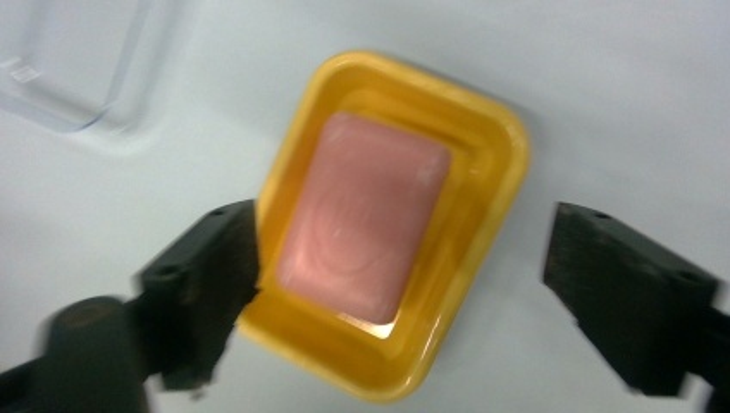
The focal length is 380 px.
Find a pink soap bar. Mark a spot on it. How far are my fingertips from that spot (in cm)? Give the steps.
Where the fingertips would meet: pixel (394, 228), depth ~ 11.2 cm
Pink soap bar: pixel (379, 169), depth ~ 14.3 cm
Ahead = object depth - fingertip depth = 14.3 - 11.2 = 3.1 cm
Right of the fingertips ~ -0.3 cm
Down from the fingertips ~ -2.1 cm
Distance = sqrt(ahead**2 + right**2 + down**2) = sqrt(3.1**2 + (-0.3)**2 + (-2.1)**2) = 3.8 cm
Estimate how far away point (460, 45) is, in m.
0.179
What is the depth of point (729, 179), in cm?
16.2
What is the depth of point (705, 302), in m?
0.061
